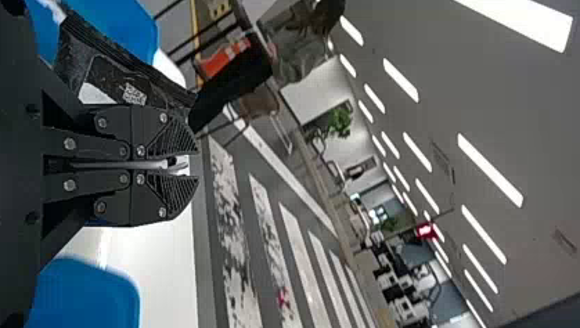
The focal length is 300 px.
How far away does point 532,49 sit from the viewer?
2365mm

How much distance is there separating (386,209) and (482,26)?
5566 mm

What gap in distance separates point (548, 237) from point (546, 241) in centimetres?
10.4

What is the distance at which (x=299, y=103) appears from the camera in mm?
7836

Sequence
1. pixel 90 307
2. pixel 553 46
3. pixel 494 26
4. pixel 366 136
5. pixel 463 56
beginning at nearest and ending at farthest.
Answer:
pixel 90 307 → pixel 553 46 → pixel 494 26 → pixel 463 56 → pixel 366 136

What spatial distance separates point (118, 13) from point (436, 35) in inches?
150.54

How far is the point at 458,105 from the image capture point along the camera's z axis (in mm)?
3863

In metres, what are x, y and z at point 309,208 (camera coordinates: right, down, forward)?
(0.365, 0.832, 5.655)

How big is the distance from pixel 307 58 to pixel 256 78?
38.1 centimetres

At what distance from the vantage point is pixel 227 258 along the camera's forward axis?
7.068ft

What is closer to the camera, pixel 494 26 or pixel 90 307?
pixel 90 307

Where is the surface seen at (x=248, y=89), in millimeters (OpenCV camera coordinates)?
(-293, -530, 2130)

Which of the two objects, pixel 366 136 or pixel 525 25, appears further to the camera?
pixel 366 136

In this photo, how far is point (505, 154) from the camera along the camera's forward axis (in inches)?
133.18

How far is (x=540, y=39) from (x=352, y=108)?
19.194 ft

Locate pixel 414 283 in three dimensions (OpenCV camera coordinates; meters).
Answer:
(2.908, 2.781, 6.943)

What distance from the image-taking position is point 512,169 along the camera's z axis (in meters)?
3.396

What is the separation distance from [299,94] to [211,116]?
5832 mm

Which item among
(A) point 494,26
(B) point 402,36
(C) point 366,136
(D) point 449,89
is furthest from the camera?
(C) point 366,136

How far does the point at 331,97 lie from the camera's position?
7.841m

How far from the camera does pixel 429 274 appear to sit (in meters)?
7.014

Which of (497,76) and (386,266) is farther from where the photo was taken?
(386,266)

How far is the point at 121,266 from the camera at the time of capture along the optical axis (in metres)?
0.376
